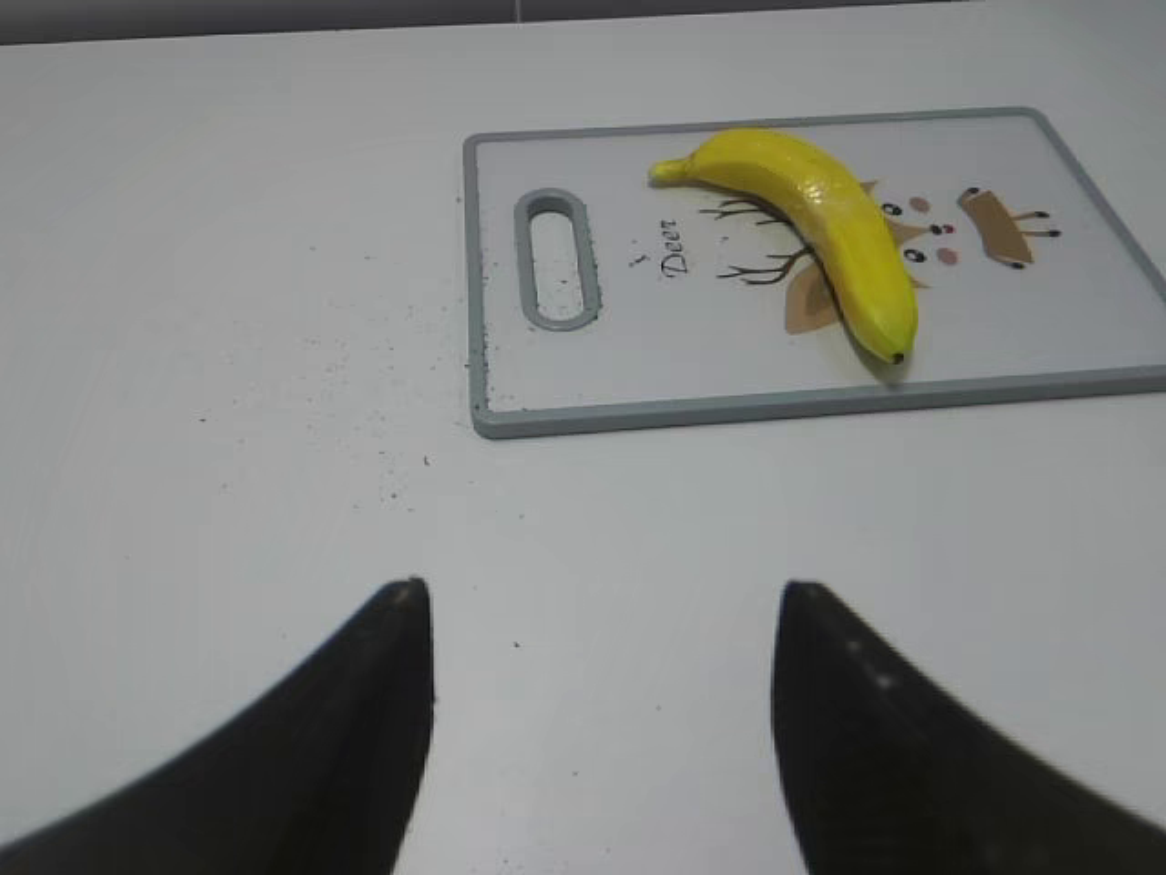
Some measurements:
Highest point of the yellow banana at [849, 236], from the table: 3.7 centimetres
